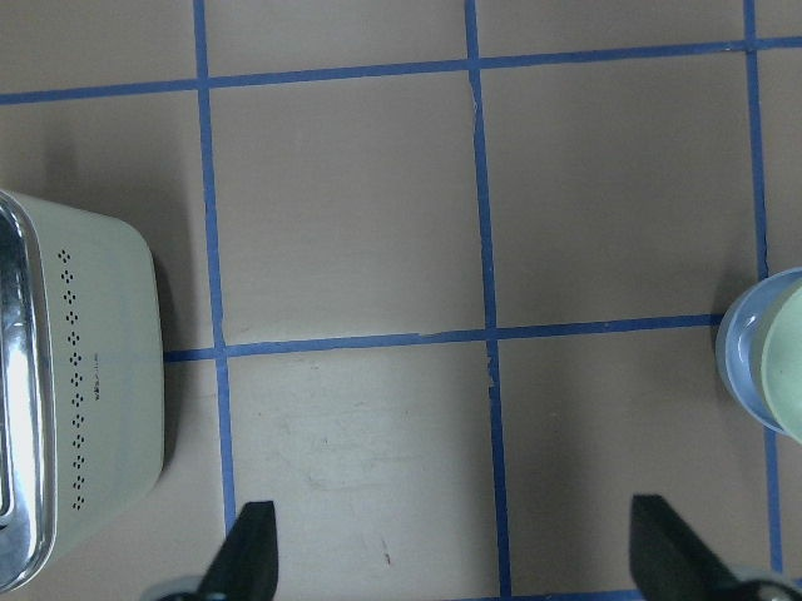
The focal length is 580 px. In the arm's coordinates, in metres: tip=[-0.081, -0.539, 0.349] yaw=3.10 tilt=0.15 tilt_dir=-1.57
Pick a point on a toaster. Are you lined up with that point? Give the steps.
Toaster: pixel (88, 401)
Where the gripper would land: (425, 383)
Offset right in the image ~ -0.229 m
Offset up in the image ~ 0.004 m
Image right, in the arm's axes = (cos(yaw), sin(yaw)) = (cos(3.10), sin(3.10)) = (-0.999, 0.042)
Image up, in the arm's axes = (-sin(yaw), cos(yaw)) = (-0.042, -0.999)
Move = offset right * image right + offset up * image up = -0.229 * (-0.999, 0.042) + 0.004 * (-0.042, -0.999) = (0.229, -0.014) m
Target = tip + move = (-0.081, -0.539) + (0.229, -0.014) = (0.148, -0.553) m
Length of the move = sqrt(0.229**2 + (-0.014)**2) = 0.229 m
Lined up (within 0.02 m)? 0.229 >= 0.02, so no
